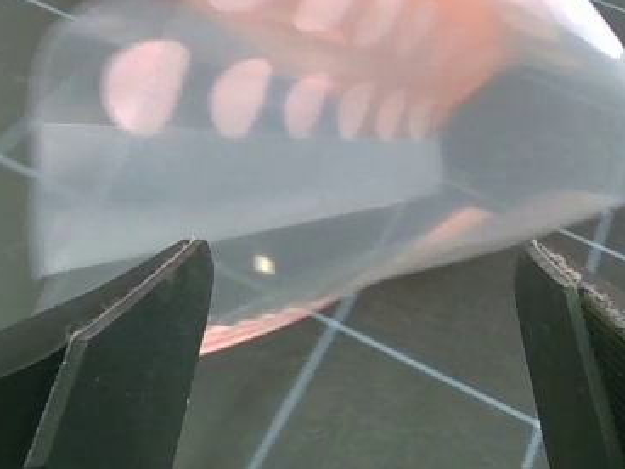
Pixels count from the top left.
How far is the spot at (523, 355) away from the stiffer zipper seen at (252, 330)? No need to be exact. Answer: 5 inches
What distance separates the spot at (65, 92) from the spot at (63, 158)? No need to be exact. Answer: 2 inches
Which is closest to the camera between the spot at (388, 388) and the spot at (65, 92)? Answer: The spot at (388, 388)
